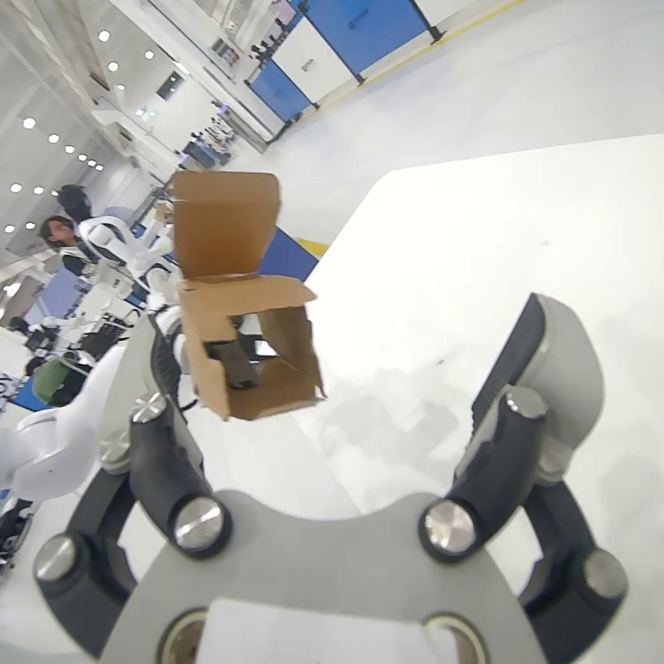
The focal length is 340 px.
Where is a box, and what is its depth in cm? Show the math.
Position in the image: (220, 236)
Opposite edges: (180, 299), (305, 287)
Apparent size = √((305 - 180)² + (299 - 287)²) = 126 px
True size ≈ 8.2 cm
Distance = focal length × true size / apparent size = 340 × 8.2 / 126 = 22.1 cm
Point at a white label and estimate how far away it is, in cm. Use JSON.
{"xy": [264, 645], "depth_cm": 4.4}
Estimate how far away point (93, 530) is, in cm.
6.8
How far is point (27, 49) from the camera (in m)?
4.325
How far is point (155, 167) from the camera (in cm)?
571.7
